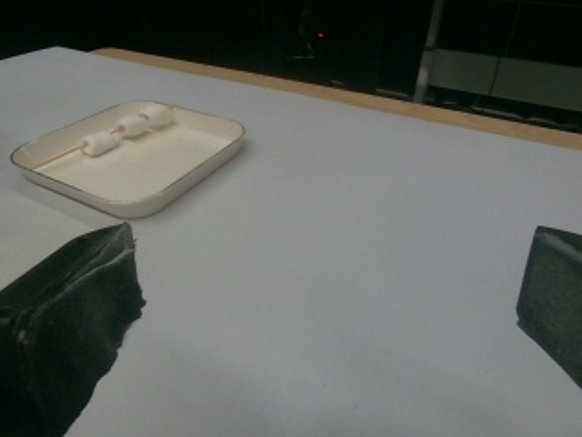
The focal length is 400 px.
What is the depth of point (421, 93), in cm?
168.9
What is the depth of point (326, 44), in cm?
186.1
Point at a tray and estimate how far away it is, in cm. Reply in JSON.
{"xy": [175, 186], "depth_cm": 28.0}
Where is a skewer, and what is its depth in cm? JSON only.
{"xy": [120, 132], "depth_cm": 37.9}
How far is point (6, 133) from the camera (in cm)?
38.3
